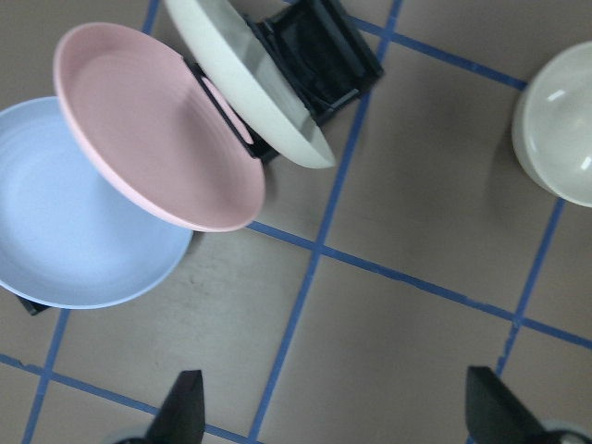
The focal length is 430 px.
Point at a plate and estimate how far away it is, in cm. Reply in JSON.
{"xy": [142, 119], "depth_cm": 37.1}
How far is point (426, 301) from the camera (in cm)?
48.4
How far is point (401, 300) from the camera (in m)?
0.483
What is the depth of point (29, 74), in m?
0.448
